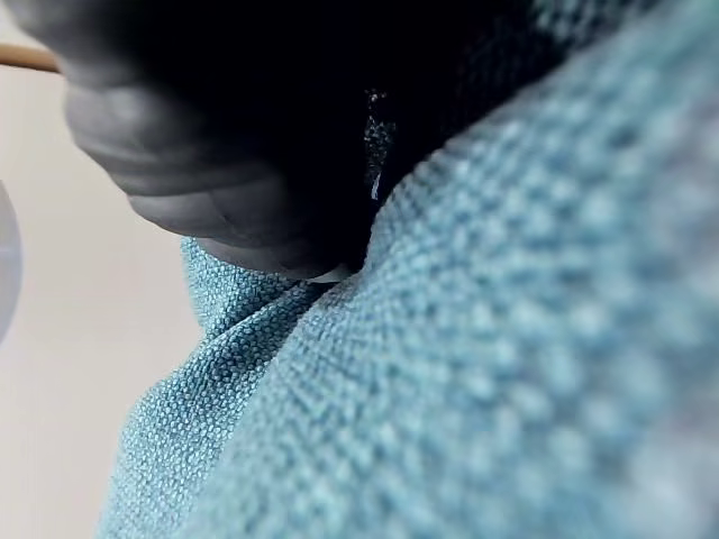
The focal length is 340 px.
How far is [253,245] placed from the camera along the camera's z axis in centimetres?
6.8

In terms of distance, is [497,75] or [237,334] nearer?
[497,75]

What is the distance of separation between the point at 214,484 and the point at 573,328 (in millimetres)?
73

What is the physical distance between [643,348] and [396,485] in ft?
0.081

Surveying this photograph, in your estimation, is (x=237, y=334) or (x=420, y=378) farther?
(x=237, y=334)

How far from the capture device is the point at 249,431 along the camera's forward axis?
72 millimetres

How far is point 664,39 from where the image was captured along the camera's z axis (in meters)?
0.028

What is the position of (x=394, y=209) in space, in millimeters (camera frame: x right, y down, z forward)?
(6, -10, 48)

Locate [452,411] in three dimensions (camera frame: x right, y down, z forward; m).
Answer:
(0.010, 0.012, 0.032)

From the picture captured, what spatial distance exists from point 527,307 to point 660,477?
15 millimetres

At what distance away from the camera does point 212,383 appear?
0.081 metres

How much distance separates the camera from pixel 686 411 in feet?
0.080

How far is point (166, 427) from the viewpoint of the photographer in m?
0.080

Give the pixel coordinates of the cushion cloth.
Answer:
(472, 337)

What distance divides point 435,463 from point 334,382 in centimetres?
1.8

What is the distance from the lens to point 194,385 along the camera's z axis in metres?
0.082

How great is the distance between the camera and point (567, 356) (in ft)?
0.089

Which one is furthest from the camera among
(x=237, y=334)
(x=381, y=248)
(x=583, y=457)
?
(x=237, y=334)
